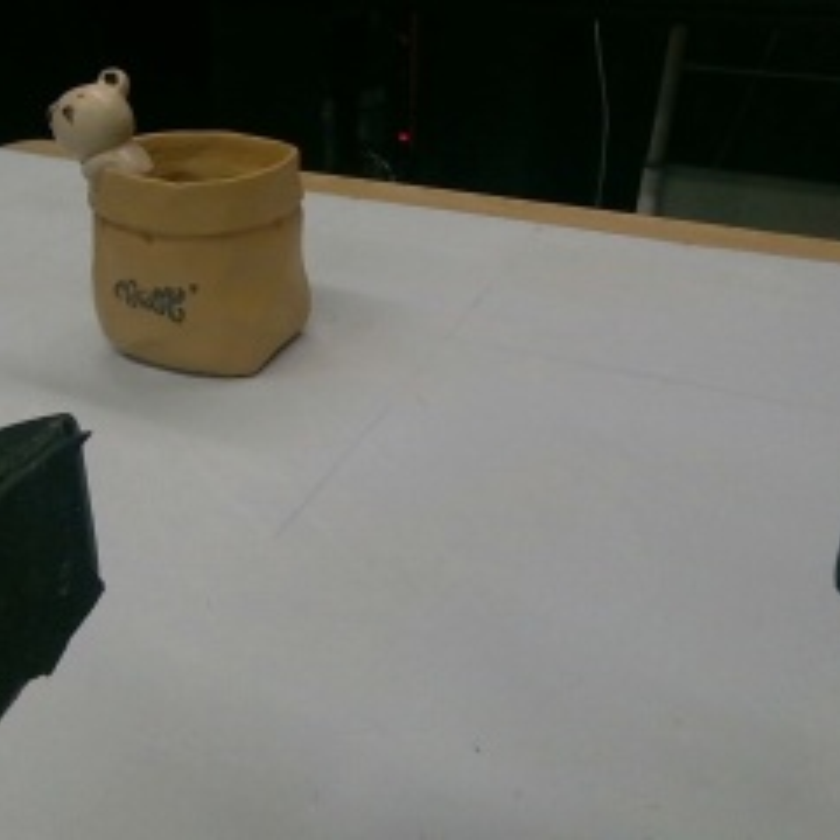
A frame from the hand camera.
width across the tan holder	7.5 centimetres.
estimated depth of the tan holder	26.0 centimetres.
